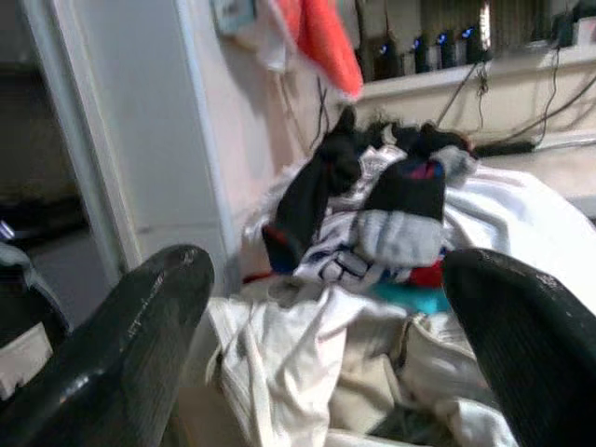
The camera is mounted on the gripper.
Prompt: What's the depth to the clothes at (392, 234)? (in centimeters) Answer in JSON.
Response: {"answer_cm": 29.9}

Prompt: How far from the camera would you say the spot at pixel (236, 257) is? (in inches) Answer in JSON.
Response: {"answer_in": 19.2}

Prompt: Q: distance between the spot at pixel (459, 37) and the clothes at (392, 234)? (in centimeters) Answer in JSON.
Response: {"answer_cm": 94.7}

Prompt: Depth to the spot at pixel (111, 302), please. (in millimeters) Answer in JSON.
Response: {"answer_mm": 67}

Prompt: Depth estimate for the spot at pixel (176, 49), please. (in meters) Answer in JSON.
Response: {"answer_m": 0.427}

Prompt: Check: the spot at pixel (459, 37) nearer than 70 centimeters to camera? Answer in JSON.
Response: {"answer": false}

